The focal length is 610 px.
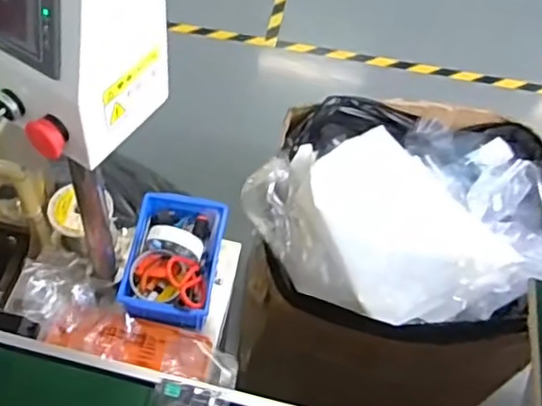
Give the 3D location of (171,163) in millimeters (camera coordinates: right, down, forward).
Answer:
(-410, -160, 2488)

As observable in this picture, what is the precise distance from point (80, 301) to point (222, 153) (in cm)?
167.1

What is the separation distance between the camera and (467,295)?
1.182 meters

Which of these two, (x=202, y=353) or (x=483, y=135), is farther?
(x=483, y=135)

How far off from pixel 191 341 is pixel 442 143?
0.771 metres

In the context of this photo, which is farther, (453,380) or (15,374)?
(453,380)

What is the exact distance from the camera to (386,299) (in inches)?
42.66

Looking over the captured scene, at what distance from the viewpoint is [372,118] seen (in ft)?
4.411

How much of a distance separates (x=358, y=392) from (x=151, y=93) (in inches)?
43.68

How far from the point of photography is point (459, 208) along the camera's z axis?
120.3 centimetres

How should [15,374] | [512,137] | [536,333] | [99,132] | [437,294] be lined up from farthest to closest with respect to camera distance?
[512,137]
[437,294]
[536,333]
[15,374]
[99,132]

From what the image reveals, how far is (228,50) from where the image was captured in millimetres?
2356

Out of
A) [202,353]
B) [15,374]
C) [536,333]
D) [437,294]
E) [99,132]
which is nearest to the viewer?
[99,132]

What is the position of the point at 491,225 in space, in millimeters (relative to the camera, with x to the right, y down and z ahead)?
(416, 48, 1266)

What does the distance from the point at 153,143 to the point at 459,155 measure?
1369mm

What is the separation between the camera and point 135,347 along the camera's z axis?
85.5 cm

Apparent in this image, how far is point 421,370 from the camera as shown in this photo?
4.646 ft

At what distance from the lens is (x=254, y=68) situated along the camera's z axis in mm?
2369

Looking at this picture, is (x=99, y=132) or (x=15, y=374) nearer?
(x=99, y=132)

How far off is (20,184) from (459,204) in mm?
803

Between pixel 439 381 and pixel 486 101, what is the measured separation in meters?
1.243

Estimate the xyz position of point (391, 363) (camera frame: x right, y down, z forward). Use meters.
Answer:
(0.268, 0.366, 1.427)

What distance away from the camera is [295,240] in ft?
3.760
